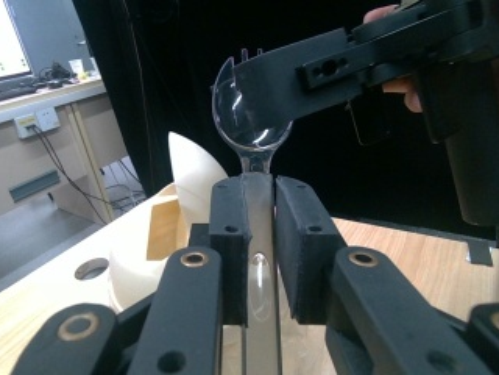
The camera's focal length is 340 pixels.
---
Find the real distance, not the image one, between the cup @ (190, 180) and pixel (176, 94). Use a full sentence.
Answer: distance from the cup @ (190, 180) to pixel (176, 94) is roughly 4.4 ft
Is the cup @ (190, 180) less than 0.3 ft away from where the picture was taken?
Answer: No
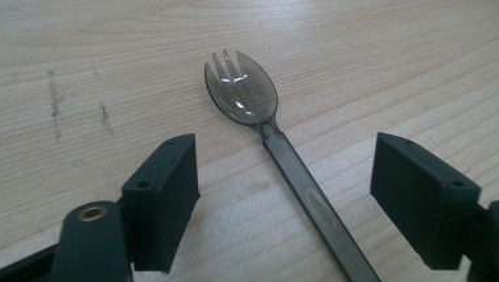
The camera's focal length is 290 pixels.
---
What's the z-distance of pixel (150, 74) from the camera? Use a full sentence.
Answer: The camera is separated from pixel (150, 74) by 0.5 ft.
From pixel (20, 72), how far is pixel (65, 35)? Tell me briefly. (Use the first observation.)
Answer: Straight-line distance, pixel (20, 72) to pixel (65, 35): 8.2 ft.
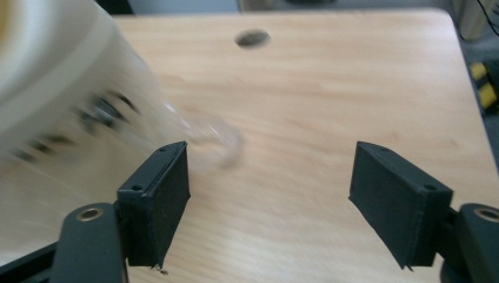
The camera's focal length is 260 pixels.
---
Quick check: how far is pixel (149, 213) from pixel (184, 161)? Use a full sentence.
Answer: distance from pixel (149, 213) to pixel (184, 161) is roughly 0.1 ft
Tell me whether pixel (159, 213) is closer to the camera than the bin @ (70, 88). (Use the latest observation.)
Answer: Yes
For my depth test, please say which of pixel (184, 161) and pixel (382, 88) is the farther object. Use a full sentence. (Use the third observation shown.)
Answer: Out of pixel (184, 161) and pixel (382, 88), the one further from the camera is pixel (382, 88).
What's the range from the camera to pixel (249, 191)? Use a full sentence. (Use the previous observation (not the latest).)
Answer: From the lens, pixel (249, 191) is about 0.4 ft away.
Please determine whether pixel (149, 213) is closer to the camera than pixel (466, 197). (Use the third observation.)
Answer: Yes
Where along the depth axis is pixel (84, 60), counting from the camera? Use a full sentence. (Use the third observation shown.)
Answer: In camera coordinates, pixel (84, 60) has a depth of 0.4 ft.
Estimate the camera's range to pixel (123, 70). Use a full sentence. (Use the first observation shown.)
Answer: The camera is separated from pixel (123, 70) by 4.4 ft.
